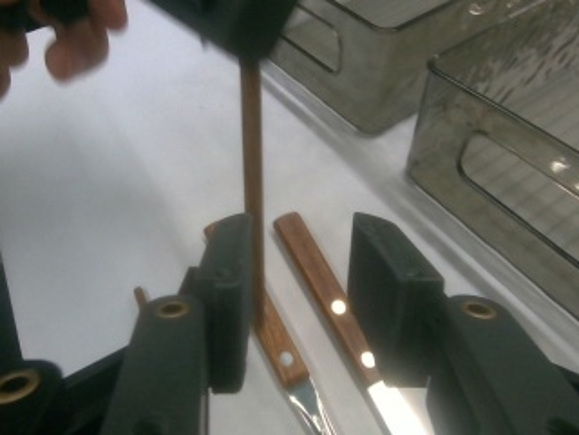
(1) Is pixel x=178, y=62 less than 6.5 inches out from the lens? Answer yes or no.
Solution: No.
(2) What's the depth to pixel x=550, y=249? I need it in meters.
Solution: 0.181 meters.
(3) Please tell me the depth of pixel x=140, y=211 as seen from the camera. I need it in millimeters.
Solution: 240 millimeters.
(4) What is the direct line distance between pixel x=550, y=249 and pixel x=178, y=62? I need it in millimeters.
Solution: 295 millimeters.
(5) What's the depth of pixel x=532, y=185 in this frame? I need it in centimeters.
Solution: 23.6 centimeters.
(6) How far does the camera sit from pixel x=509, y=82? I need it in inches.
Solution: 10.0 inches.
